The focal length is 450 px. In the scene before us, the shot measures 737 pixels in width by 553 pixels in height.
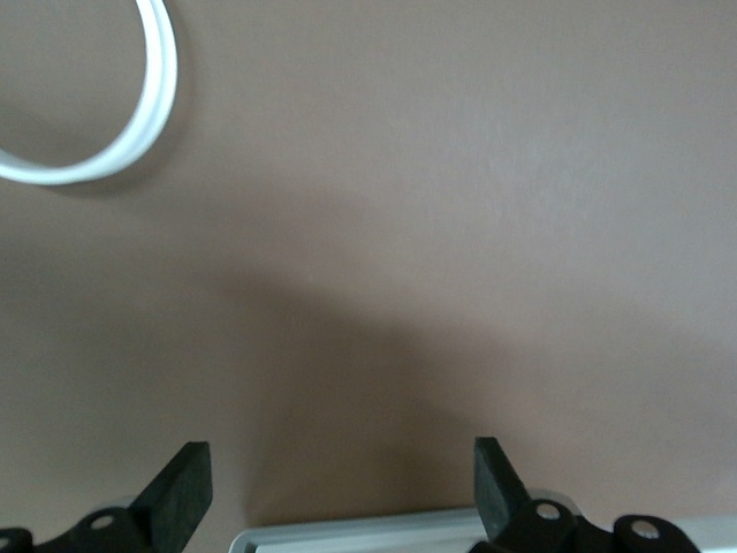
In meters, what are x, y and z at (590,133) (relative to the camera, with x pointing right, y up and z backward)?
(0.144, 0.098, -0.294)

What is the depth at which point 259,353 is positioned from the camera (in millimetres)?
330

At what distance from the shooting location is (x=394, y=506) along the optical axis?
37.1cm

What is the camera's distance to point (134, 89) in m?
0.278

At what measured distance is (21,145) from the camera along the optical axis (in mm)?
285

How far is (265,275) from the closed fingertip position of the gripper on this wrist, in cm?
17.6

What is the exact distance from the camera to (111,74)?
27.5cm

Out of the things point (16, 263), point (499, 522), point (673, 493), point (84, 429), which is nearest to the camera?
point (499, 522)

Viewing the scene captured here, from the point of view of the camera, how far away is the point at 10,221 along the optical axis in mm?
298

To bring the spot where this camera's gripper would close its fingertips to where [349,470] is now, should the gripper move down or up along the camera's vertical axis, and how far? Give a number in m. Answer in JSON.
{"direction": "down", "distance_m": 0.091}

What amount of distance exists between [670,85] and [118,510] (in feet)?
1.188

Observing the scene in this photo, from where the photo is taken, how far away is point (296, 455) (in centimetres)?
35.5

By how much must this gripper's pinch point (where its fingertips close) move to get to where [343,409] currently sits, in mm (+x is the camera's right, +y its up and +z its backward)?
(-12, -37, -181)

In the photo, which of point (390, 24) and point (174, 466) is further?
point (390, 24)

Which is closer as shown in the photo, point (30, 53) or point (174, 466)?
point (174, 466)

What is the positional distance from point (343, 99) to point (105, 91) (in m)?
0.150

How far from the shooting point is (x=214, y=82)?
27.9cm

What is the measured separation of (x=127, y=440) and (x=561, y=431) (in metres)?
0.344

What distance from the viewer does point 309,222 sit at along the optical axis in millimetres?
305

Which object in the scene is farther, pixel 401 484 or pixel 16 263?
pixel 401 484

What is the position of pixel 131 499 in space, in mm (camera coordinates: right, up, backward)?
(-199, -180, -366)

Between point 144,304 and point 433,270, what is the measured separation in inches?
8.17

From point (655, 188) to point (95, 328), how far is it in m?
0.409

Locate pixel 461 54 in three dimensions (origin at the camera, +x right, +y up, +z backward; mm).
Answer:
(56, 142, -279)

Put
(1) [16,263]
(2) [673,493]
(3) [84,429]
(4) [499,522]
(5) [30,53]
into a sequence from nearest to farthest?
(4) [499,522], (5) [30,53], (1) [16,263], (3) [84,429], (2) [673,493]

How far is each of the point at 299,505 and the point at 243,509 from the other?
4.7 cm

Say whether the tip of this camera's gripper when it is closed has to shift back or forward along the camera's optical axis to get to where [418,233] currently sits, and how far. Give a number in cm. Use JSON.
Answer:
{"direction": "forward", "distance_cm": 14.5}
